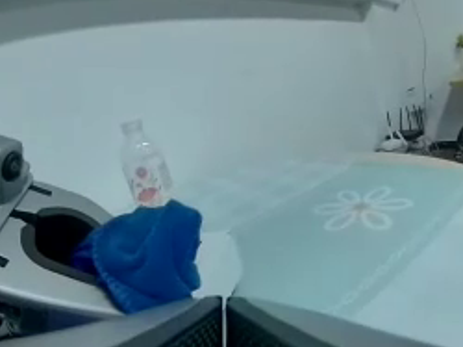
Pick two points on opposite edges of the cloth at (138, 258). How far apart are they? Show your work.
True span ≈ 5.6 cm
Edge pixels: (94, 270), (198, 243)
Span in the image = √((198 − 94)² + (270 − 243)²) = 107 px
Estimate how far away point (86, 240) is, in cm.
15.1
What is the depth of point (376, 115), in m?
1.989
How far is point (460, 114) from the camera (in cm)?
207.6
